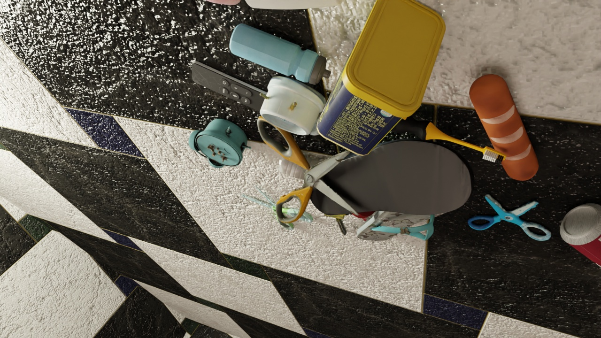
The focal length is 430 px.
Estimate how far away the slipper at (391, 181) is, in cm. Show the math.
Edges: (313, 189), (471, 189)
Actual span across the line of sight ≈ 23.5 cm
Apparent span = 471 - 313 = 158 px
Distance from the camera = focal length * actual span / apparent span = 430 * 23.5 / 158 = 64.0 cm
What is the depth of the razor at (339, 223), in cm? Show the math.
Edges: (325, 214), (345, 235)
Actual span across the line of sight ≈ 5.9 cm
Apparent span = sqrt((345 - 325)^2 + (235 - 214)^2) = 29 px
Distance from the camera = focal length * actual span / apparent span = 430 * 5.9 / 29 = 87.5 cm
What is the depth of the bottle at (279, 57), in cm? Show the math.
Edges: (230, 35), (329, 75)
Actual span across the line of sight ≈ 13.4 cm
Apparent span = sqrt((329 - 230)^2 + (75 - 35)^2) = 107 px
Distance from the camera = focal length * actual span / apparent span = 430 * 13.4 / 107 = 53.9 cm
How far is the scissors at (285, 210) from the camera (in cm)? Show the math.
Edges: (242, 194), (312, 220)
Actual span across the line of sight ≈ 16.6 cm
Apparent span = sqrt((312 - 242)^2 + (220 - 194)^2) = 75 px
Distance from the camera = focal length * actual span / apparent span = 430 * 16.6 / 75 = 95.2 cm
